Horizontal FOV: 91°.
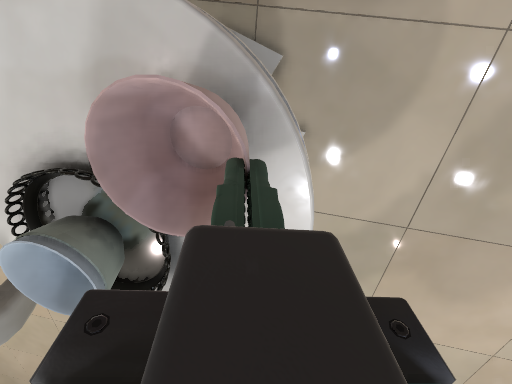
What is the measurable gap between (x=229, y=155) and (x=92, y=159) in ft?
0.325

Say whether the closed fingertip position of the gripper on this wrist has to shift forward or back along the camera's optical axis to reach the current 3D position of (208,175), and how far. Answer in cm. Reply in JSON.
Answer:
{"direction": "forward", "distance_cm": 5.5}

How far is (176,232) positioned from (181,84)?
0.341 ft

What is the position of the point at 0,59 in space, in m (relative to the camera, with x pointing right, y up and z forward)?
(-0.242, 0.125, 0.237)

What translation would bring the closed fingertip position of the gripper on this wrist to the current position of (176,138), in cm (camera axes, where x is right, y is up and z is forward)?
(-6.2, 3.1, 4.9)

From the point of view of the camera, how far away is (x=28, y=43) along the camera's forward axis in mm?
226

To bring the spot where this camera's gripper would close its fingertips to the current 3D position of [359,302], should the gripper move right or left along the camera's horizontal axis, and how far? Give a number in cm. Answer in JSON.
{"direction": "right", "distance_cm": 2.3}

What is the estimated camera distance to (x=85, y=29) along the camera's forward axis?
0.212m

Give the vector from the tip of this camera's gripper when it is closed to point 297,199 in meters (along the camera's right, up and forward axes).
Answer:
(0.049, -0.022, 0.089)

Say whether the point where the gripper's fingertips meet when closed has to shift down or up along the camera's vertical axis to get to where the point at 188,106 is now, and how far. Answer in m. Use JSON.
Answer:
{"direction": "up", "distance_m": 0.054}

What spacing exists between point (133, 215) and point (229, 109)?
10.4cm

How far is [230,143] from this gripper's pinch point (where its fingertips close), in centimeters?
5.2

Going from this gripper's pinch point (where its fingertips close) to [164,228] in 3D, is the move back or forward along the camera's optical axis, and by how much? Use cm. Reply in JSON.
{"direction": "forward", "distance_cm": 2.0}

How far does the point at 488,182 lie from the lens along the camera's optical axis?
2.107ft

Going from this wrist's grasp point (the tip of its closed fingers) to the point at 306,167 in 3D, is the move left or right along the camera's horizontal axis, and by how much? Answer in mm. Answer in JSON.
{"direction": "right", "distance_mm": 55}

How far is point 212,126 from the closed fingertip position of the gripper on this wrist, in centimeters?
6.1

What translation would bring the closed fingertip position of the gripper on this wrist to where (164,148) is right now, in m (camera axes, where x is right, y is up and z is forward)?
(-0.072, 0.023, 0.048)

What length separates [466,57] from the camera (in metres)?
0.527

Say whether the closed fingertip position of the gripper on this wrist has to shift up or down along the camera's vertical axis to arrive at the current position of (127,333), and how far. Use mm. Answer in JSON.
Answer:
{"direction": "down", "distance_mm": 44}

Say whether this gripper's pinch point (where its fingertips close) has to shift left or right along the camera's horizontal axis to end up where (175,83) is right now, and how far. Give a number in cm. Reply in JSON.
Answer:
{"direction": "left", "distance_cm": 3.5}
